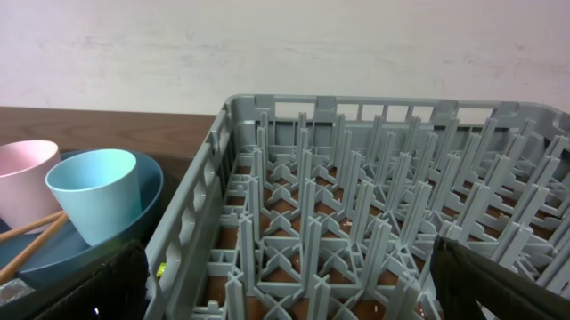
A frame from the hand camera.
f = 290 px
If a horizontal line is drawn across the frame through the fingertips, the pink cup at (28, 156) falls above it.
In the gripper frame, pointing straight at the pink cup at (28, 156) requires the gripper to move down.
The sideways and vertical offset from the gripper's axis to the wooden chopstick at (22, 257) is 21.8 centimetres to the left and 10.3 centimetres down.
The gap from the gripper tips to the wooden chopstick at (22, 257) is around 26.5 centimetres.
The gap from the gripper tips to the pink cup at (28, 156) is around 35.0 centimetres.
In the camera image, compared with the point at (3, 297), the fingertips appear higher.
